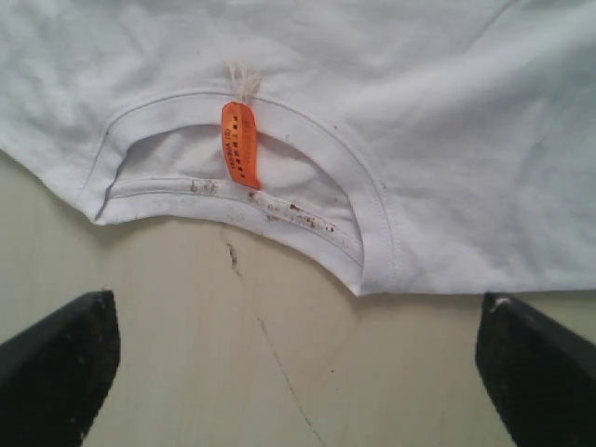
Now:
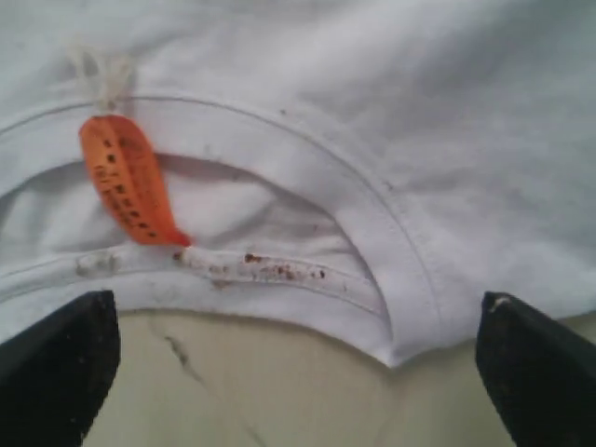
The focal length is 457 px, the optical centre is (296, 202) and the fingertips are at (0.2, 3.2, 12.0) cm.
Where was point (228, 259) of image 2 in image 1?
[280, 204]
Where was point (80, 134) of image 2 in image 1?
[223, 109]
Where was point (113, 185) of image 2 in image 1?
[232, 141]
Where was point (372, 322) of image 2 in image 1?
[354, 267]
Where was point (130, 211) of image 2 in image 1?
[236, 158]
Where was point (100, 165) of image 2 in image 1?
[228, 128]
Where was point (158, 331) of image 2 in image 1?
[224, 239]
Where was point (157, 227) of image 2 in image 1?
[246, 173]
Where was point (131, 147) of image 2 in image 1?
[245, 124]
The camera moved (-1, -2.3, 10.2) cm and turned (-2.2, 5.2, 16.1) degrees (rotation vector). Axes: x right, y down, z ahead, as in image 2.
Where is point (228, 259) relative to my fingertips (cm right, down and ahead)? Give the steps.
Match in image 1: (280, 204)
Lens distortion: small
Without the rotation = (280, 204) rotated by (2.2, -5.2, -16.1) degrees = (237, 197)
Parallax in y = 197 - 259 = -62 px
Pixels from centre = 197 - 202 = -5 px
Depth = (focal length · move down - pixels from centre · move ahead) / parallax = (457 · (-2.3) - (-5) · 10.2) / (-62) = (-1051.1 - (-51)) / (-62) = -1000.1 / (-62) = 16.1 cm
Right of the camera = (x - centre x) · depth / focal length = (228 - 296) · 16.1 / 457 = -2.4 cm
Down from the camera = (y - centre y) · depth / focal length = (259 - 202) · 16.1 / 457 = 2.0 cm
From the fingertips = (right, down, depth) - fingertips = (-2.4, 2.0, 16.1) - (0.2, 3.2, 12.0) = (-2.6, -1.2, 4.1) cm
Would the fingertips close on that exact spot? no
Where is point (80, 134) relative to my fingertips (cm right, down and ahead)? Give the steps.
Match in image 1: (223, 109)
Lens distortion: small
Without the rotation = (223, 109) rotated by (2.2, -5.2, -16.1) degrees = (153, 119)
Parallax in x = 153 - 80 = 73 px
Pixels from centre = 153 - 296 = -143 px
Depth = (focal length · move right - pixels from centre · move ahead) / parallax = (457 · (-1) - (-143) · 10.2) / 73 = (-457 - (-1458.6)) / 73 = 1001.6 / 73 = 13.7 cm
Right of the camera = (x - centre x) · depth / focal length = (80 - 296) · 13.7 / 457 = -6.5 cm
Down from the camera = (y - centre y) · depth / focal length = (134 - 202) · 13.7 / 457 = -2.0 cm
From the fingertips = (right, down, depth) - fingertips = (-6.5, -2.0, 13.7) - (0.2, 3.2, 12.0) = (-6.7, -5.2, 1.7) cm
Would the fingertips close on that exact spot? no
